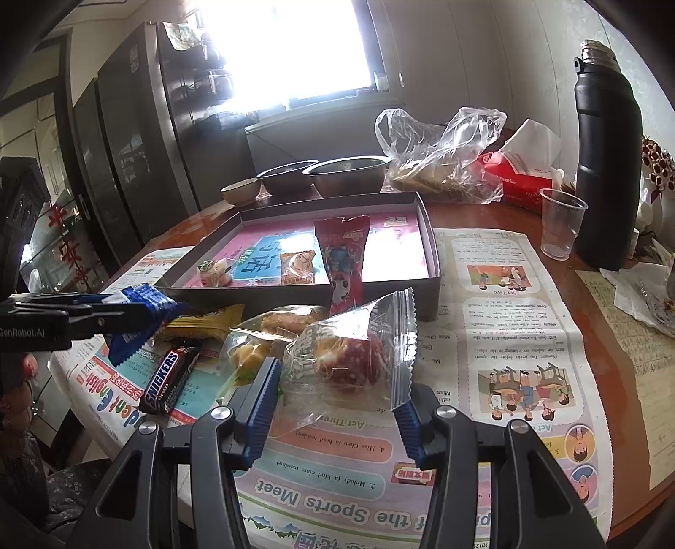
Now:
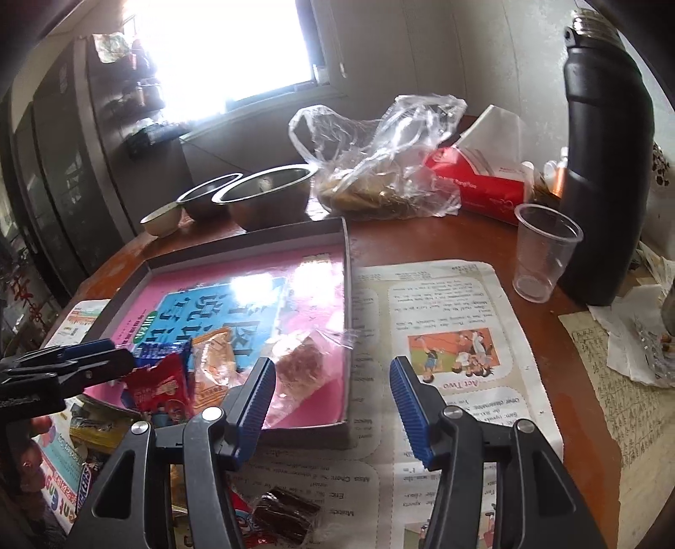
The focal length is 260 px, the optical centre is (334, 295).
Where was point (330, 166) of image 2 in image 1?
[402, 157]
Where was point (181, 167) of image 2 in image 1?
[245, 154]
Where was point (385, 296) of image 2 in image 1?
[449, 244]
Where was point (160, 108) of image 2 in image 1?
[229, 98]
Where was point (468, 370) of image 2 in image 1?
[509, 286]
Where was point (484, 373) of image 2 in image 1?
[521, 289]
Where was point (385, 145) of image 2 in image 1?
[449, 142]
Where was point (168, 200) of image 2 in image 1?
[231, 184]
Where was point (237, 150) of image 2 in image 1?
[299, 145]
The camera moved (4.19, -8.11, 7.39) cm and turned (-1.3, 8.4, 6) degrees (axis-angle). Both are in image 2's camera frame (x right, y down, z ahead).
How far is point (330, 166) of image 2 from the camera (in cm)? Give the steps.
In image 1: (402, 157)
Lens distortion: too large to triangulate
Estimated depth ≈ 35.0 cm
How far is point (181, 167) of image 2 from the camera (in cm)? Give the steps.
In image 1: (245, 154)
Lens distortion: too large to triangulate
Estimated depth ≈ 109.8 cm
